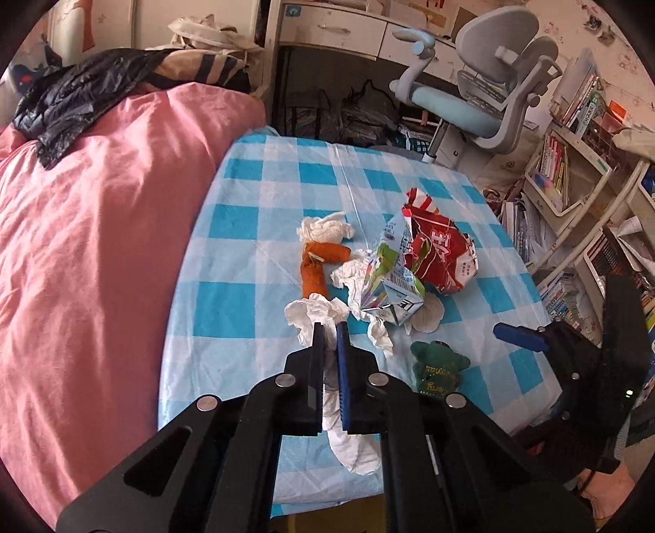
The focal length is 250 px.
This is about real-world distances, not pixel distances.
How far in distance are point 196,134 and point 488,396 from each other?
0.538m

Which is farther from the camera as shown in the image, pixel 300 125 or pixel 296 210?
pixel 300 125

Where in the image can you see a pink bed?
[90, 230]

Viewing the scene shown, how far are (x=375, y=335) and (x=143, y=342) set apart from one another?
0.209 m

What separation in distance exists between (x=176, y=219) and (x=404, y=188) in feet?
1.113

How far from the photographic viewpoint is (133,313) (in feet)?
0.572

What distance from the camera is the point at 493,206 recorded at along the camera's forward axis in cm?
84.2

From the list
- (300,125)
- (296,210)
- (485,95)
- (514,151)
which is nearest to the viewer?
(296,210)

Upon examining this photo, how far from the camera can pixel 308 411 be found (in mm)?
68

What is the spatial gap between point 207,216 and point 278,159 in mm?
161

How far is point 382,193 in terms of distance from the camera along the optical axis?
0.365 meters

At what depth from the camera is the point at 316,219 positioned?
0.284 meters

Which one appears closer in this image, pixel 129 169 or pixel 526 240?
pixel 129 169

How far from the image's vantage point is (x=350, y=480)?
0.137 m

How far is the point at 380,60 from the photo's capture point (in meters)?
0.784

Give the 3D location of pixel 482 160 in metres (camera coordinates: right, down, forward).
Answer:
(0.621, -0.419, 0.796)

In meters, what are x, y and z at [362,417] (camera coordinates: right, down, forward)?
(0.011, 0.045, 0.065)

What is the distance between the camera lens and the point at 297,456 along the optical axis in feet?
0.476

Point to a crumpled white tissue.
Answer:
[315, 314]
